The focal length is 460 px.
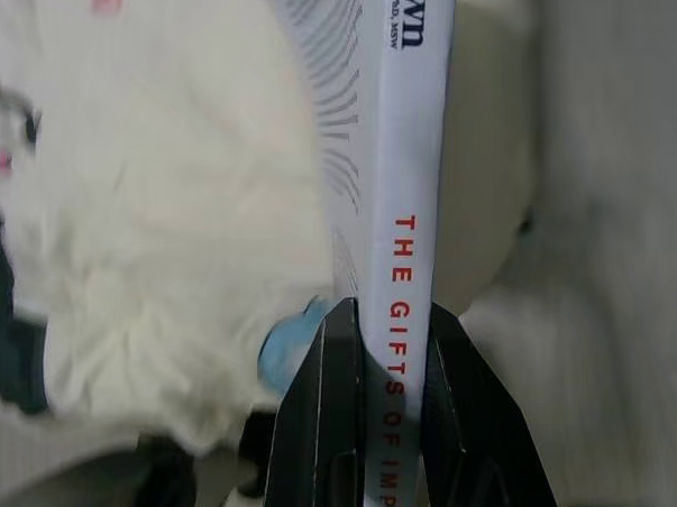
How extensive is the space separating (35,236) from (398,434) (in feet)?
0.82

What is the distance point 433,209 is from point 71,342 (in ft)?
0.87

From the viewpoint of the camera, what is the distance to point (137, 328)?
26.4 centimetres

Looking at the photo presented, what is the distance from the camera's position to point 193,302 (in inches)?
10.04

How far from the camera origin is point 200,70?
0.23 m

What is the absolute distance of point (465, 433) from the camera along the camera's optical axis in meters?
0.07

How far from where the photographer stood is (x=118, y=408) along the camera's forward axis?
274mm

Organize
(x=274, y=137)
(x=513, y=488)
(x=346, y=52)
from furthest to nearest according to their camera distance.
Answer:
(x=274, y=137) → (x=346, y=52) → (x=513, y=488)

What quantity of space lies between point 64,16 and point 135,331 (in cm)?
17.6

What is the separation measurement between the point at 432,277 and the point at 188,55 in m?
0.21

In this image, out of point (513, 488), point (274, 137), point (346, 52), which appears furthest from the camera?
point (274, 137)

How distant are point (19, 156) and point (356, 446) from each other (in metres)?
0.27

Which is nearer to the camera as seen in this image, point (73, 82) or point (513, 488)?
point (513, 488)

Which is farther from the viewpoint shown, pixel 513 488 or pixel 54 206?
pixel 54 206

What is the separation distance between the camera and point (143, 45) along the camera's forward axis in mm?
236

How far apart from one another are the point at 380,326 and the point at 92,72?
0.24 m

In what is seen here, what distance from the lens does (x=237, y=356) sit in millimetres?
266

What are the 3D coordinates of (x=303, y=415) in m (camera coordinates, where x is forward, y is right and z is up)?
(0.069, -0.005, -0.024)

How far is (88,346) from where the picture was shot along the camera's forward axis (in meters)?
0.27

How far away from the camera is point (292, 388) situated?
7.4 cm

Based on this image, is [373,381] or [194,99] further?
[194,99]

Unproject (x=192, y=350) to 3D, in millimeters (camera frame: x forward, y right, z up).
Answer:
(264, -84, -56)

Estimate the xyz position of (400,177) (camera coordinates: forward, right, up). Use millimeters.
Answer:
(72, 10, 12)
